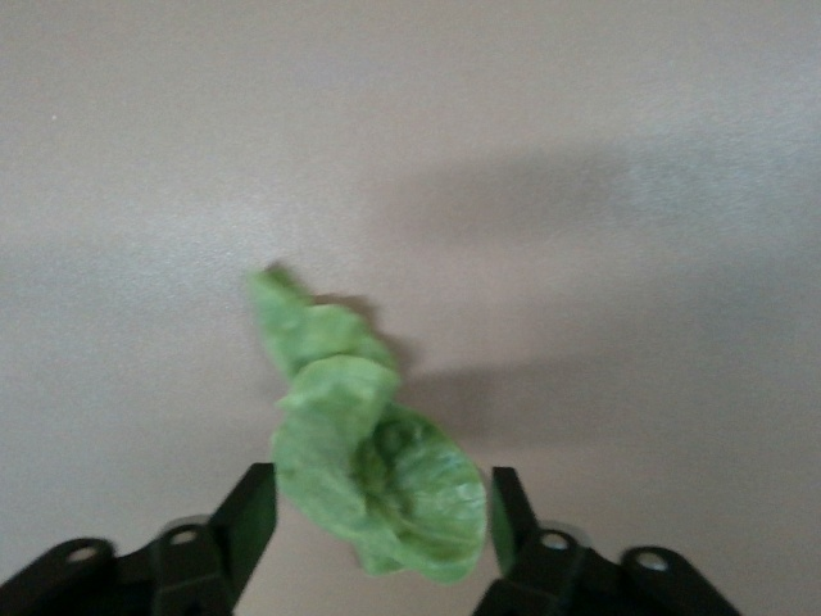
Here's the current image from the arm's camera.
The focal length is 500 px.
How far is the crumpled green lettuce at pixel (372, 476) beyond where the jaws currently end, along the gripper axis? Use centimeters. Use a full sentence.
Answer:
Measured along the approach axis, the fingertips are short of the crumpled green lettuce at pixel (372, 476) by 2.1 cm.
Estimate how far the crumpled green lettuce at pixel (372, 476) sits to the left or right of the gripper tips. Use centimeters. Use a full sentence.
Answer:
The arm's lateral step to align the jaws with the crumpled green lettuce at pixel (372, 476) is 0.5 cm left.
